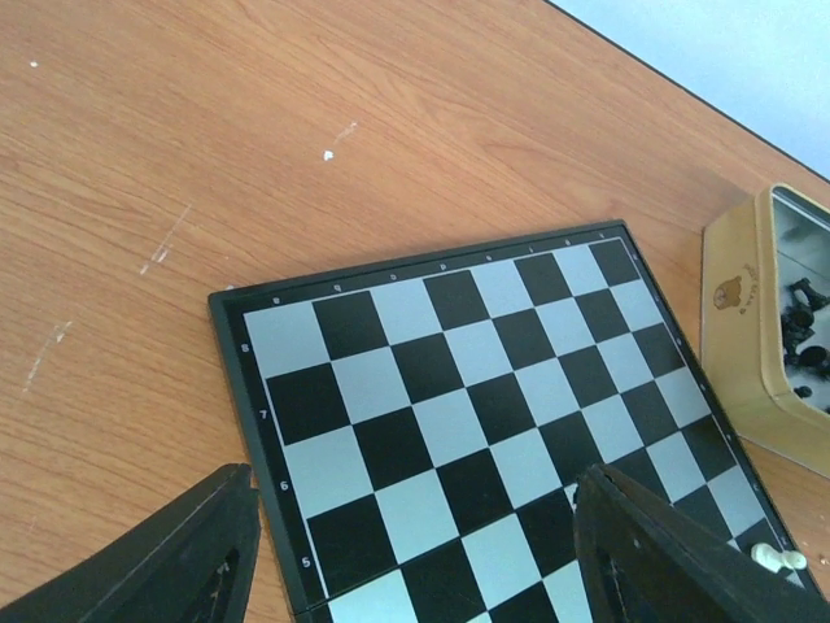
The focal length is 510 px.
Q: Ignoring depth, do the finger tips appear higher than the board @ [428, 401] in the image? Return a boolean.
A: False.
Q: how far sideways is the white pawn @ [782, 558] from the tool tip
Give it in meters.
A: Roughly 0.20 meters right for the white pawn @ [782, 558].
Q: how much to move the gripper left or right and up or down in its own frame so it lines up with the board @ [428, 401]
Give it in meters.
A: To line the gripper up with the board @ [428, 401] in its own frame, it should move 0.01 meters right and 0.07 meters down.
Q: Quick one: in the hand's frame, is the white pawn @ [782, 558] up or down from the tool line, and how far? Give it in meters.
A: In the gripper frame, the vertical correction needed to align with the white pawn @ [782, 558] is 0.16 meters down.
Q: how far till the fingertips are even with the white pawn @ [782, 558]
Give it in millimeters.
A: Around 122 millimeters forward.
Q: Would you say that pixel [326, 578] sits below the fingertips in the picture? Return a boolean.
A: True.
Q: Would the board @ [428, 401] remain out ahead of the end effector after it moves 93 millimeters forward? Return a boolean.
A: True
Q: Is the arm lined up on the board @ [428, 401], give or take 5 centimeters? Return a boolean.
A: False
